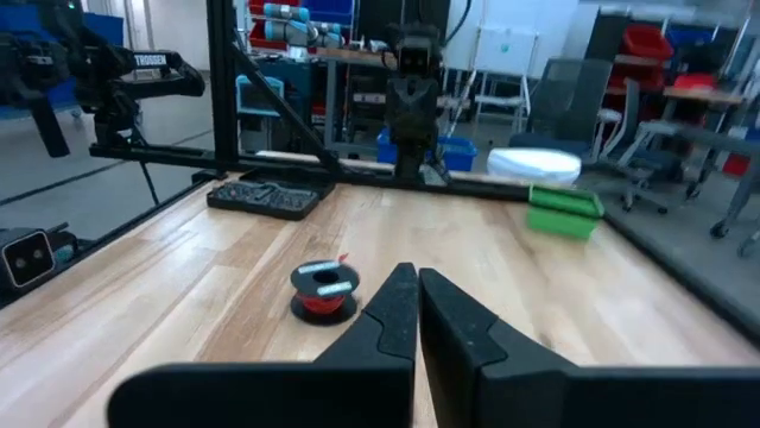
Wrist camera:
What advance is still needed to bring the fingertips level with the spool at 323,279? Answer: 24 centimeters in the pointing direction.
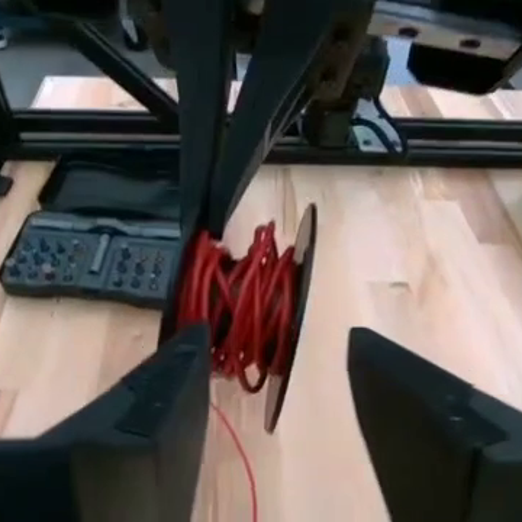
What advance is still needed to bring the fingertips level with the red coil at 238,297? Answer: 3 centimeters in the pointing direction.
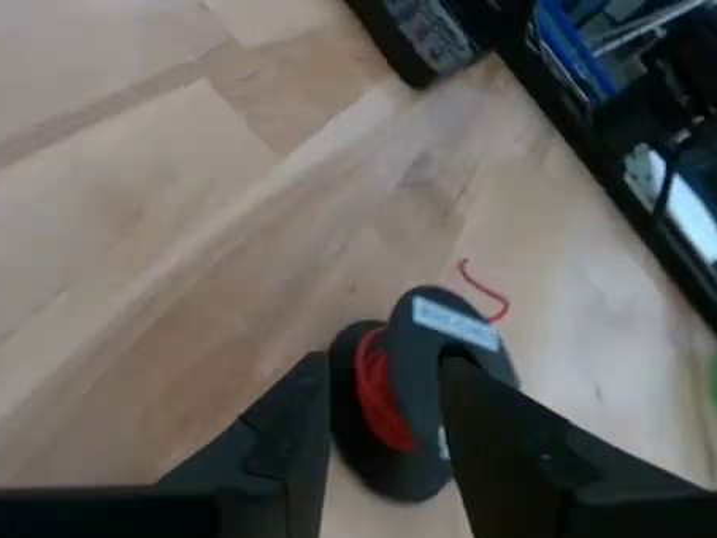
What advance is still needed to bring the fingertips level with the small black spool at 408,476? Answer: 5 centimeters in the pointing direction.
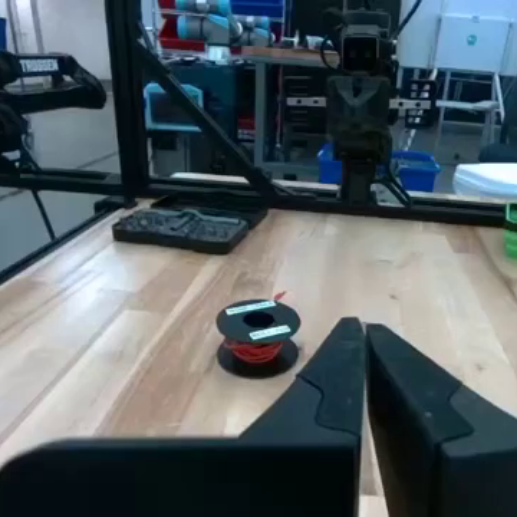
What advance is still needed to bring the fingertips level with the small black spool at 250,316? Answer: 24 centimeters in the pointing direction.
